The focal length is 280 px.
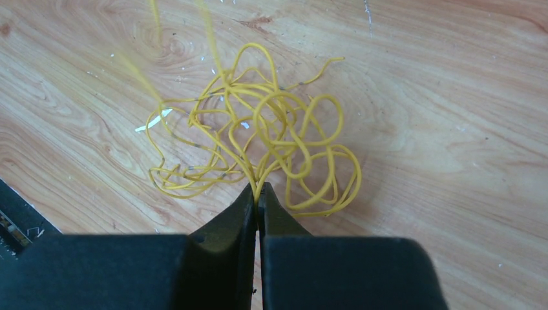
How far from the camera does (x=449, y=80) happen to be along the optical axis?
0.488ft

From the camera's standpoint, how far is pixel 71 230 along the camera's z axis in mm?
209

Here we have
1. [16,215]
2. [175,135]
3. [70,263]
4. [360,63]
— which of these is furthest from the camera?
[16,215]

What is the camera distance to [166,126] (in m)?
0.196

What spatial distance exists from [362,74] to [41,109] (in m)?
0.263

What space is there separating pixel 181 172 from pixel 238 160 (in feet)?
0.157

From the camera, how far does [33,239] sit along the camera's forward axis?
0.790 ft

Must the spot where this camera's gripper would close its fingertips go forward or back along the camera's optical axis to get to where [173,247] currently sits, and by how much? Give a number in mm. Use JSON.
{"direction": "back", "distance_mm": 116}

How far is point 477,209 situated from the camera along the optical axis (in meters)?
0.136

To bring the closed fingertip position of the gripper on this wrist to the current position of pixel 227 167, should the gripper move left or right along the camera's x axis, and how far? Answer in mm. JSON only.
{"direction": "left", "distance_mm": 22}

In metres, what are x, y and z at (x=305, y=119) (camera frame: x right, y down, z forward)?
(0.021, -0.020, 0.166)

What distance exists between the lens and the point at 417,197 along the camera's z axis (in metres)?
0.145

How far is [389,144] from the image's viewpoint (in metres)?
0.153

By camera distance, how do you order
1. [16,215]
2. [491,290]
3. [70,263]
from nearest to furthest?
[70,263] → [491,290] → [16,215]

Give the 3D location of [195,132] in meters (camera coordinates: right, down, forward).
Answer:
(-0.052, -0.015, 0.189)

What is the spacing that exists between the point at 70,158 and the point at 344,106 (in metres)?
0.213

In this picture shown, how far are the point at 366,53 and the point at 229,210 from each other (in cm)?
12.4

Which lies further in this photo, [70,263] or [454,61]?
[454,61]

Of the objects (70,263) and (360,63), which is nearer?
(70,263)

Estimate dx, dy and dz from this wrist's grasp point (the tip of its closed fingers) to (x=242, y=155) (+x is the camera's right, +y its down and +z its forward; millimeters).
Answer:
(-12, -18, 22)

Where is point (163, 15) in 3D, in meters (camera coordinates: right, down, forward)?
(-0.083, -0.106, 0.213)

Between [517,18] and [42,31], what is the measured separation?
14.07 inches

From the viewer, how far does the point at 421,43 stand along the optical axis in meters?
0.155

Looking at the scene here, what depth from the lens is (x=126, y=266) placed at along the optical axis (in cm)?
3.2

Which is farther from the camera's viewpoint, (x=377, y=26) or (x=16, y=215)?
(x=16, y=215)

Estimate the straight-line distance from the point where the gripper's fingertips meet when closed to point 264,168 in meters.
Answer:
0.019

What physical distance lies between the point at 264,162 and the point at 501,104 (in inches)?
5.00
